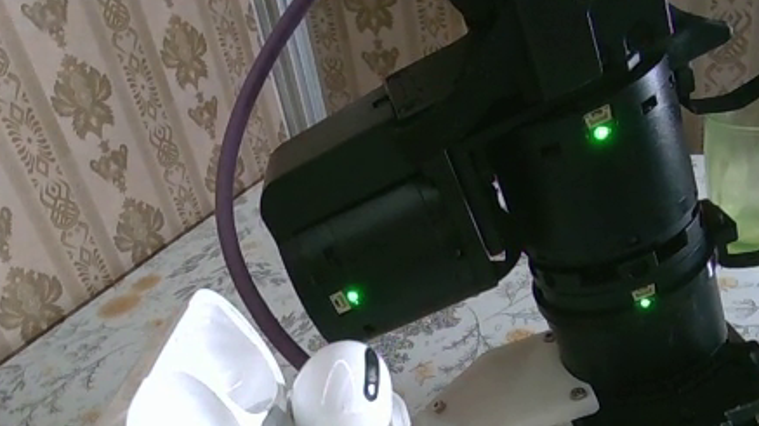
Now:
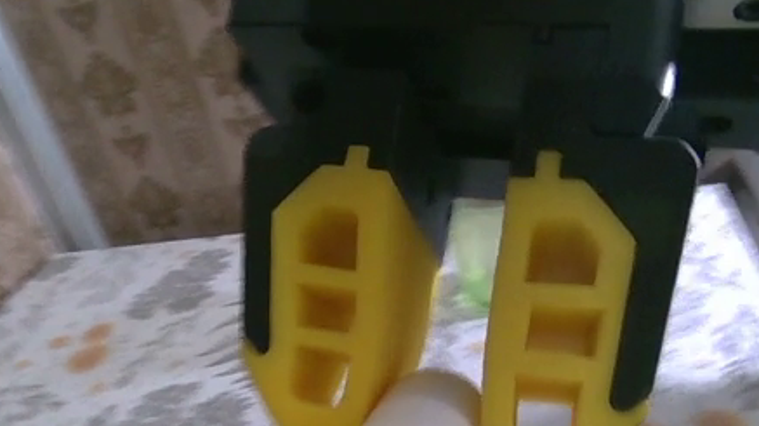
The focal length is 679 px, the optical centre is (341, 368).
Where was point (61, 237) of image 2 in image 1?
hidden
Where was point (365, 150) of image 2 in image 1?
moved
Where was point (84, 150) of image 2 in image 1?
[335, 62]
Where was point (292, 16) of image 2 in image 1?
moved
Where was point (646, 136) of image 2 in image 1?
moved
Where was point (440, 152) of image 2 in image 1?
moved
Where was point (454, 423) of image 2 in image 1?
moved
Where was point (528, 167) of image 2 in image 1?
moved
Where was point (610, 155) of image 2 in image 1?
moved
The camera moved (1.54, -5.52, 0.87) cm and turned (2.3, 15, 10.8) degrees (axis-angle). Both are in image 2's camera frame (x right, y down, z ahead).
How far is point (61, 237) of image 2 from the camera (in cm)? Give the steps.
In image 1: hidden, so can't triangulate
Estimated depth ≈ 81.9 cm
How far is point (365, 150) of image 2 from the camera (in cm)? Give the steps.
In image 1: it moved, so can't triangulate
Estimated depth ≈ 11.0 cm
